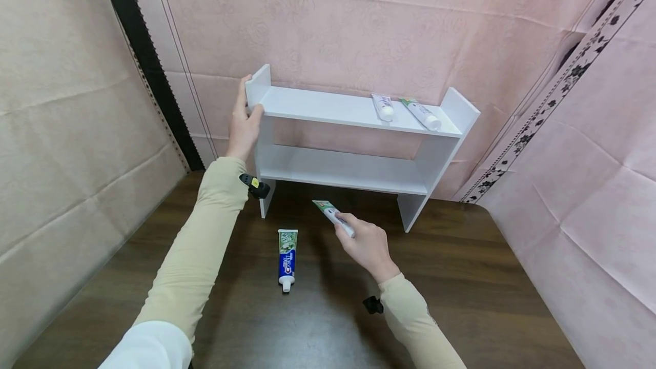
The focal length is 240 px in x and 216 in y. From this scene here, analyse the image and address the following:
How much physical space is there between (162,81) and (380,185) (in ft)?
1.964

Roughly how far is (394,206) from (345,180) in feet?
0.917

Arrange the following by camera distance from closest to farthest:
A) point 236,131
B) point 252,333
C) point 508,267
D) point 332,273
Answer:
point 236,131, point 252,333, point 332,273, point 508,267

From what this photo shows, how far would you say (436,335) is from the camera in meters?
0.370

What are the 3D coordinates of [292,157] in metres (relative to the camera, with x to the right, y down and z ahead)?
(-0.095, -0.076, 0.615)

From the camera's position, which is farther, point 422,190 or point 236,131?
point 422,190

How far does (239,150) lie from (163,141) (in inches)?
17.40

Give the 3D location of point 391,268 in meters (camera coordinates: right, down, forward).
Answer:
(0.103, 0.156, 0.406)

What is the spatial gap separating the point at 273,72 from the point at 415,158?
17.78 inches

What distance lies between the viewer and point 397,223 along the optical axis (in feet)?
2.361

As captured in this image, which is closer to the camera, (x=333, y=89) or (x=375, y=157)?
(x=333, y=89)

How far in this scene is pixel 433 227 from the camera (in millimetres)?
728

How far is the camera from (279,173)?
0.563 m

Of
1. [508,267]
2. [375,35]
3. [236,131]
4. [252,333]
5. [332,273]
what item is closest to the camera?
[236,131]

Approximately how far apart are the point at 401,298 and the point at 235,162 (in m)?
0.354

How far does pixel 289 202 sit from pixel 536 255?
26.77 inches

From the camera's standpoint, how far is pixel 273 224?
66.5 cm

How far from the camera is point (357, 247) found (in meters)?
0.412

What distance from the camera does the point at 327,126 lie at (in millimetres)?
660

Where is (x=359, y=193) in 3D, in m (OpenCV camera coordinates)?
(0.104, 0.034, 0.839)

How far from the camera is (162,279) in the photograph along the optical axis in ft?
0.971

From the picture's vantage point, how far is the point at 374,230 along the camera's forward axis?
1.382ft
